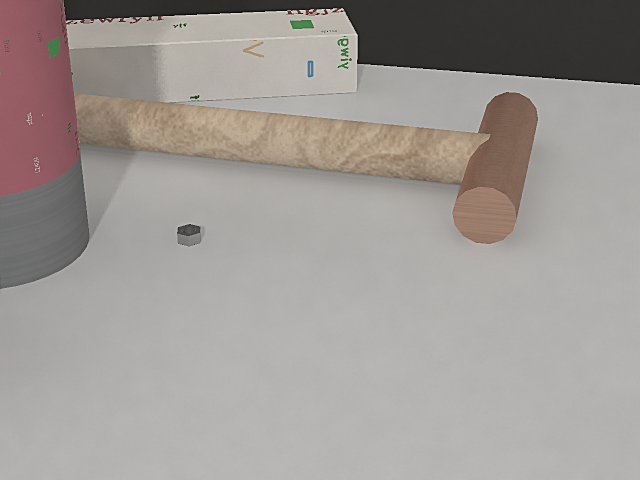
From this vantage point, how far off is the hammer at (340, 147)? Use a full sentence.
Judging by eye, the hammer at (340, 147) is 52.1 cm from the camera.
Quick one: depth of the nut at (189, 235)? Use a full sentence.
The nut at (189, 235) is at a depth of 47.3 cm.
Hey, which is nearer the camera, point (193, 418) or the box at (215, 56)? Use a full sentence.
Between point (193, 418) and the box at (215, 56), the one closer to the camera is point (193, 418).
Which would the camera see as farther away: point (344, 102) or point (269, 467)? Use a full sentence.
Between point (344, 102) and point (269, 467), the more distant from the lens is point (344, 102).
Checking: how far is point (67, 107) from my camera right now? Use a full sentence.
The distance between the lens and point (67, 107) is 44.0 cm.
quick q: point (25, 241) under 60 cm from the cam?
Yes.
